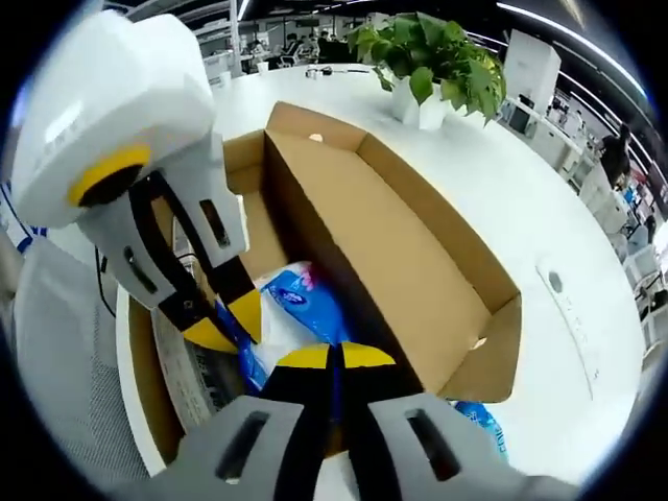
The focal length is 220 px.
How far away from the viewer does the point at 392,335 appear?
0.101 meters

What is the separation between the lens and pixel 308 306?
15.1 cm

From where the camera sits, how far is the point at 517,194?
1.059 ft

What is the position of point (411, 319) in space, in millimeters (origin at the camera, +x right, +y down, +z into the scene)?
(43, 41, 113)

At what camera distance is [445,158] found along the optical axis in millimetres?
368

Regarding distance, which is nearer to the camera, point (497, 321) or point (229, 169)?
point (497, 321)

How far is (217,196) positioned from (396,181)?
23.2 cm

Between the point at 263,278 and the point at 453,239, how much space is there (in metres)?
0.196

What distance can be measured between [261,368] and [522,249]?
360 mm

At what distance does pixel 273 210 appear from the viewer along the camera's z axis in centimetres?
26.5

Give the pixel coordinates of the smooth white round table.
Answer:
(522, 198)

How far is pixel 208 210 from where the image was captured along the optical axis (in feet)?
0.311

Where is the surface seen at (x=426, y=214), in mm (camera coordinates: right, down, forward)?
(107, -38, 241)

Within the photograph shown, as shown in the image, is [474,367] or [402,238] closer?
[474,367]

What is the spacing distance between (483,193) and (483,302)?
0.221 m

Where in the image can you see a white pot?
(420, 109)

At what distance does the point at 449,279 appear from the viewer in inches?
7.07

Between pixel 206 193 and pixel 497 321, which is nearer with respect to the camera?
pixel 206 193

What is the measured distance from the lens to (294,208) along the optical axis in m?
0.191
